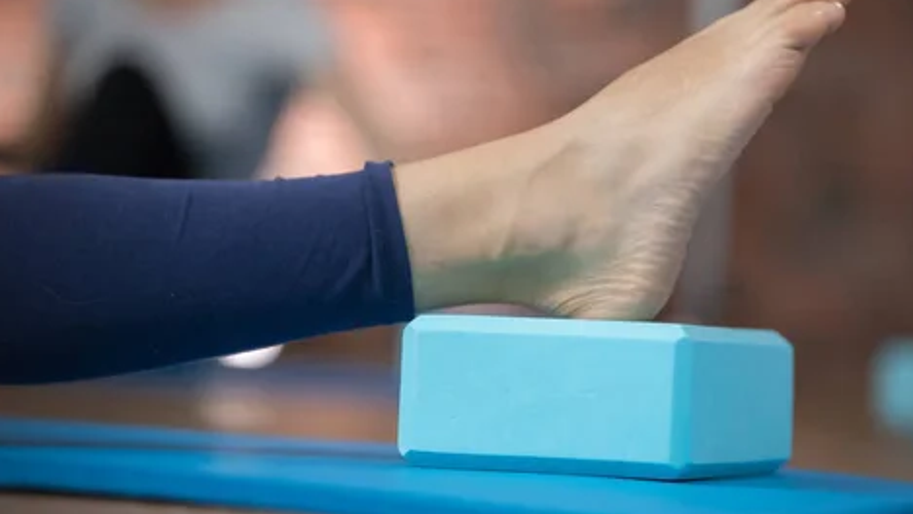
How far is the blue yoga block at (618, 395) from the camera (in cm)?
119.8
